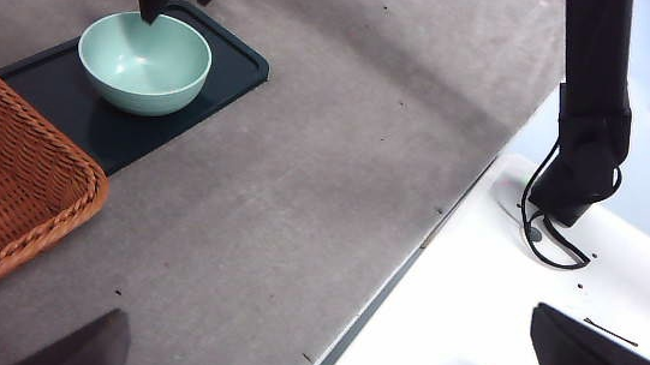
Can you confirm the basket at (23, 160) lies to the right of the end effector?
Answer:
No.
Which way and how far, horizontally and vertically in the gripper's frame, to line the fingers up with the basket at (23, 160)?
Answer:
0.258 m to the left / 0.065 m down.
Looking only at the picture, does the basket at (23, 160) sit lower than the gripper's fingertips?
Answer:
No.
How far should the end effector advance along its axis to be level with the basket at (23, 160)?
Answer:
0.331 m.
